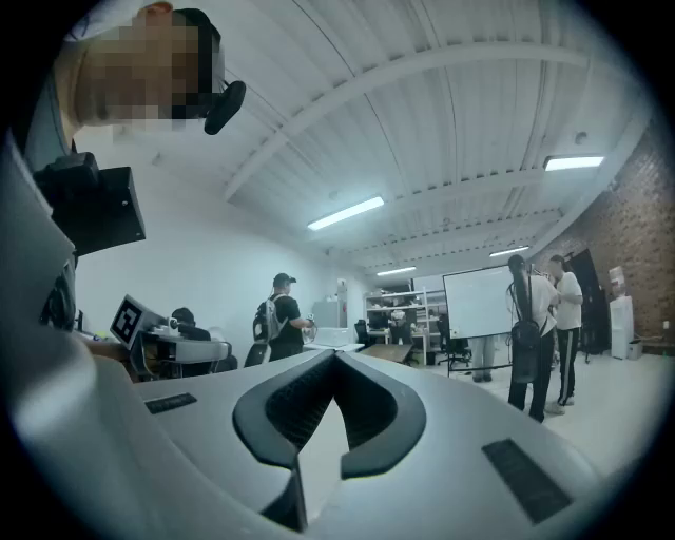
The spot at (435, 240) from the spot at (294, 297), distance (centimeters)? Answer: I get 393 centimeters.
If you measured straight from the spot at (379, 233) to the spot at (401, 218) with a ruler, what would you get (centimeters)? Answer: About 78 centimeters.
I want to know how far the spot at (401, 218) is from the camera. I need it in centimeters. Answer: It's roughly 338 centimeters from the lens.
how far the spot at (439, 358) from the spot at (403, 294)
I need it in centimeters. Answer: That's roughly 255 centimeters.
Estimate the camera's range to the spot at (403, 294). I need it in centimeters. Answer: The depth is 573 centimeters.
